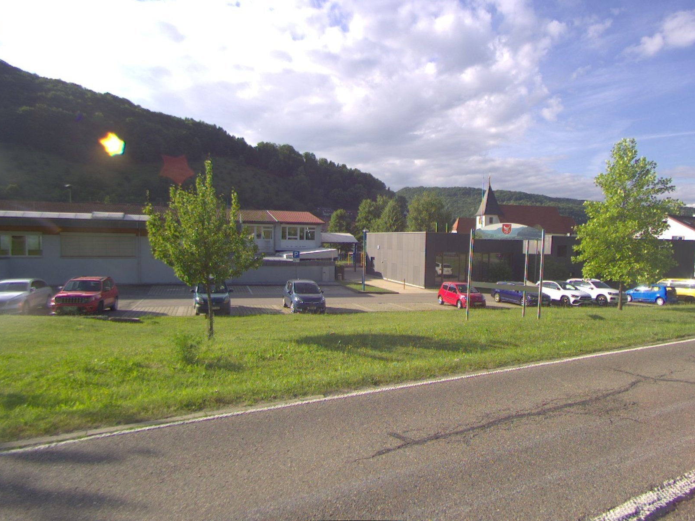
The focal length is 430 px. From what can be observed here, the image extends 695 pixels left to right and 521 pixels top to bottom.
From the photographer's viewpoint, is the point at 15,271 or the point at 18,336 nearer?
the point at 18,336

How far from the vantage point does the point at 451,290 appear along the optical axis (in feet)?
85.6

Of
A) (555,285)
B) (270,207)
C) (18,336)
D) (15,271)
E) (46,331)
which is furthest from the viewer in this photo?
(270,207)

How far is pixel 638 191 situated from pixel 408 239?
22.9 m

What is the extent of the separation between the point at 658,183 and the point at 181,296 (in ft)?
86.5

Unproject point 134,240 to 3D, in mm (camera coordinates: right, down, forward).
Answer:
(-16404, -1468, 33468)

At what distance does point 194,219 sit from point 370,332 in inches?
216

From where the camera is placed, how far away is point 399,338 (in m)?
10.0

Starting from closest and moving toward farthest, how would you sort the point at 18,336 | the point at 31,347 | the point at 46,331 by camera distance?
1. the point at 31,347
2. the point at 18,336
3. the point at 46,331

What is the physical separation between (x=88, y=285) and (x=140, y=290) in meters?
8.15

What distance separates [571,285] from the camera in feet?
93.8

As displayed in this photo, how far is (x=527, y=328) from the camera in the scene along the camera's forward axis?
1144 cm

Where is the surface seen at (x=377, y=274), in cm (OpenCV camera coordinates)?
(345, 156, 4873)

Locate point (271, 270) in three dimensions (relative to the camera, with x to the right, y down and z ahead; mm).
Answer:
(-6592, 844, 37553)

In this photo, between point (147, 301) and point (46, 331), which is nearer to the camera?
point (46, 331)

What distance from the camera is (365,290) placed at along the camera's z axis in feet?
108

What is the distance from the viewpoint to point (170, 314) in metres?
19.2

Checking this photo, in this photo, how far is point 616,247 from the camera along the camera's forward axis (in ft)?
64.4

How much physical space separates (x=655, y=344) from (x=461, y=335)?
12.5 ft

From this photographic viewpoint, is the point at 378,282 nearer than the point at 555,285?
No

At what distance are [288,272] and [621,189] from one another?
26.1 m

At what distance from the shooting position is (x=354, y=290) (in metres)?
33.0

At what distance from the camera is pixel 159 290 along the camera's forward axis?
97.8 feet
